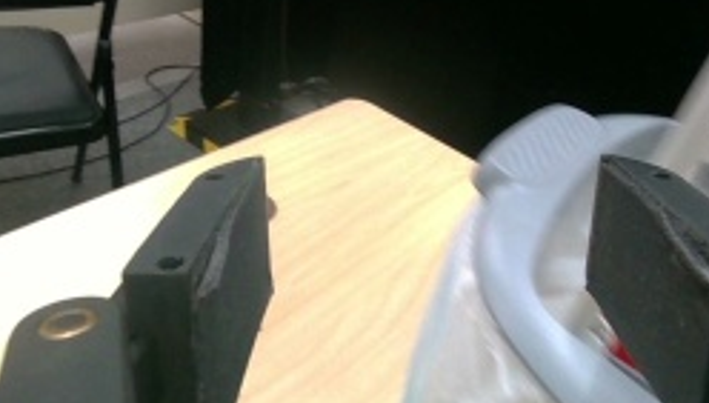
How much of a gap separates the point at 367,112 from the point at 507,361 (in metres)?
0.58

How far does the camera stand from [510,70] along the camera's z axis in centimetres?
121.8

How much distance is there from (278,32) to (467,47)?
51.0 cm

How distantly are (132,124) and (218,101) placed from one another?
0.25 metres

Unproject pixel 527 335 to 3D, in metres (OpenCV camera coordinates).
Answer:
(0.042, 0.032, 0.150)

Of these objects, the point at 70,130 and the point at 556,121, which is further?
the point at 70,130

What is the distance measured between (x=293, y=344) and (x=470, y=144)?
993 mm

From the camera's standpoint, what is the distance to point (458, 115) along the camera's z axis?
53.21 inches

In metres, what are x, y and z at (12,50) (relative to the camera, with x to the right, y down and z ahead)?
(-0.612, -0.272, 1.102)

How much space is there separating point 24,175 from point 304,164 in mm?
1067

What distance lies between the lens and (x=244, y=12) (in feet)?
4.98

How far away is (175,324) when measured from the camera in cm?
7.0

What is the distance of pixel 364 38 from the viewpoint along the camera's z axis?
4.872 ft

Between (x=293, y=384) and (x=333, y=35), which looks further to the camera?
(x=333, y=35)

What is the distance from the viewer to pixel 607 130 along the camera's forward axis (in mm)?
225

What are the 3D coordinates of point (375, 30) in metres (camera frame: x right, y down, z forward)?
(0.051, -0.408, 1.447)

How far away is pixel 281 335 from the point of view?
445mm

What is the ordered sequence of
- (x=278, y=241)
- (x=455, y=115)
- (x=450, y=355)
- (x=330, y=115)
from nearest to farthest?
(x=450, y=355) → (x=278, y=241) → (x=330, y=115) → (x=455, y=115)

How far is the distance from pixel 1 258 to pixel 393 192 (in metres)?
0.33

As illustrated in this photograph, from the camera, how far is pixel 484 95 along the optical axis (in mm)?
1286

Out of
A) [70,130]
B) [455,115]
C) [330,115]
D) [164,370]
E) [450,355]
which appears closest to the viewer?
[164,370]

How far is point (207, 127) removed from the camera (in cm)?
166.6

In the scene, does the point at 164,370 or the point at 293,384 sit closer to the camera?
the point at 164,370
